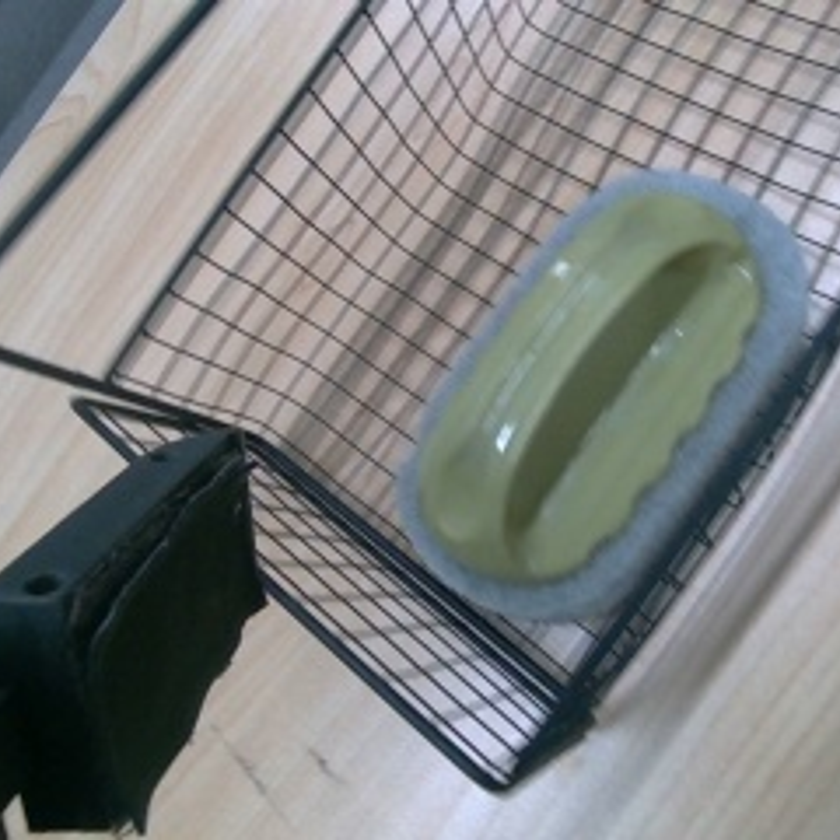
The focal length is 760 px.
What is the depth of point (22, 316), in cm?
32.6
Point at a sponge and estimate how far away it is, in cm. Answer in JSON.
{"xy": [596, 404], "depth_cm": 18.8}
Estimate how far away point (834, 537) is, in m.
0.20
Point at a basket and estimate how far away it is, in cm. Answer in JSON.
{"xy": [477, 106], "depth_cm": 27.2}
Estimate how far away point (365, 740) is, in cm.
23.3
